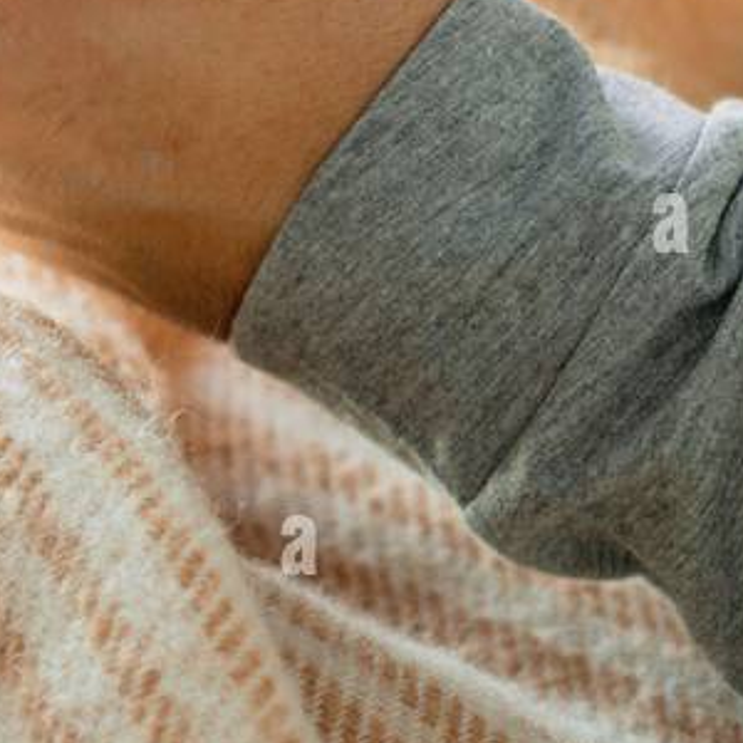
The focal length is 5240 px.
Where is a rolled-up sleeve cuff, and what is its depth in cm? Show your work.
Position in the image: (464, 234)
Endpoints: (347, 414), (588, 55)
Apparent span = sqrt((588 - 347)**2 + (414 - 55)**2) = 432 px
Real span ~ 7.7 cm
Distance from the camera = focal length * real span / apparent span = 5240 * 7.7 / 432 = 93.4 cm
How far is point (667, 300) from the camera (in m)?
0.94
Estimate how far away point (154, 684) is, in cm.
90.1
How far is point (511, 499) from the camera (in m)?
0.94
